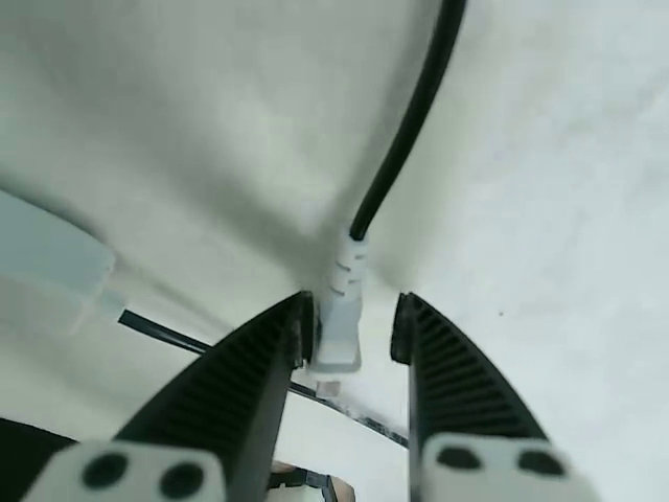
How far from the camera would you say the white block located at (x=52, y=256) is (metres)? about 0.114 m
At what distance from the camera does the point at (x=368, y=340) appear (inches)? about 5.9 in
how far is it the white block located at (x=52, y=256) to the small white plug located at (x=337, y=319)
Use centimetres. about 7.0 cm
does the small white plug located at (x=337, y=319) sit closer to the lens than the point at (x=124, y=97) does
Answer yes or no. no
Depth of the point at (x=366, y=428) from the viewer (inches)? about 7.6 in
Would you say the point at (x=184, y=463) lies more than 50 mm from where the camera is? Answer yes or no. yes
